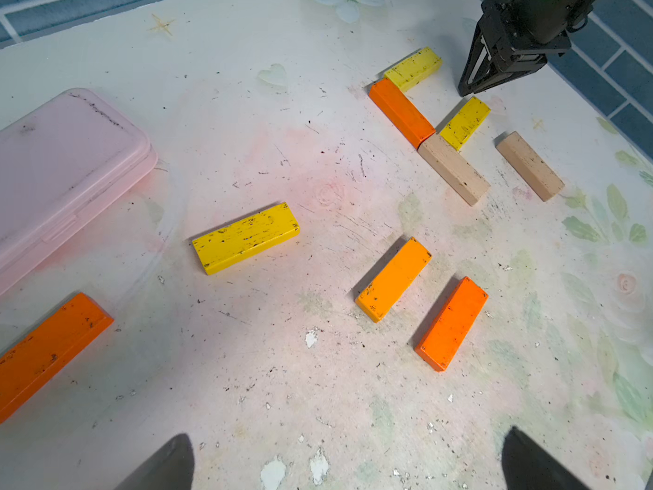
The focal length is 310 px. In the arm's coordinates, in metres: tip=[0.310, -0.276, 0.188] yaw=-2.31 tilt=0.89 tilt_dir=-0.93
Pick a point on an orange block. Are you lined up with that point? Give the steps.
Orange block: pixel (10, 382)
Spot straight below the gripper: (299, 412)
Gap right in the image: about -0.197 m
Gap up in the image: about 0.021 m
Image right, in the arm's axes = (cos(yaw), sin(yaw)) = (cos(-2.31), sin(-2.31)) = (-0.674, -0.739)
Image up, in the arm's axes = (-sin(yaw), cos(yaw)) = (0.739, -0.674)
Move = gap right * image right + gap up * image up = -0.197 * (-0.674, -0.739) + 0.021 * (0.739, -0.674) = (0.148, 0.131) m
Goal = tip + move = (0.310, -0.276) + (0.148, 0.131) = (0.458, -0.145) m
Distance to move = sqrt(0.148^2 + 0.131^2) = 0.198 m
Lined up (within 0.02 m)? 0.198 >= 0.02, so no
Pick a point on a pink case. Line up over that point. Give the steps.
Pink case: pixel (3, 205)
Spot straight below the gripper: (299, 412)
Gap right in the image: about -0.225 m
Gap up in the image: about 0.134 m
Image right, in the arm's axes = (cos(yaw), sin(yaw)) = (cos(-2.31), sin(-2.31)) = (-0.674, -0.739)
Image up, in the arm's axes = (-sin(yaw), cos(yaw)) = (0.739, -0.674)
Move = gap right * image right + gap up * image up = -0.225 * (-0.674, -0.739) + 0.134 * (0.739, -0.674) = (0.251, 0.076) m
Goal = tip + move = (0.310, -0.276) + (0.251, 0.076) = (0.561, -0.200) m
Distance to move = sqrt(0.251^2 + 0.076^2) = 0.262 m
Lined up before the move (within 0.02 m)? 0.262 >= 0.02, so no
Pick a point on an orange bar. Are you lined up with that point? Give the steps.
Orange bar: pixel (387, 95)
Spot straight below the gripper: (299, 412)
Gap right in the image: about 0.082 m
Gap up in the image: about 0.312 m
Image right, in the arm's axes = (cos(yaw), sin(yaw)) = (cos(-2.31), sin(-2.31)) = (-0.674, -0.739)
Image up, in the arm's axes = (-sin(yaw), cos(yaw)) = (0.739, -0.674)
Move = gap right * image right + gap up * image up = 0.082 * (-0.674, -0.739) + 0.312 * (0.739, -0.674) = (0.175, -0.271) m
Goal = tip + move = (0.310, -0.276) + (0.175, -0.271) = (0.485, -0.547) m
Distance to move = sqrt(0.175^2 + (-0.271)^2) = 0.323 m
Lined up (within 0.02 m)? 0.323 >= 0.02, so no
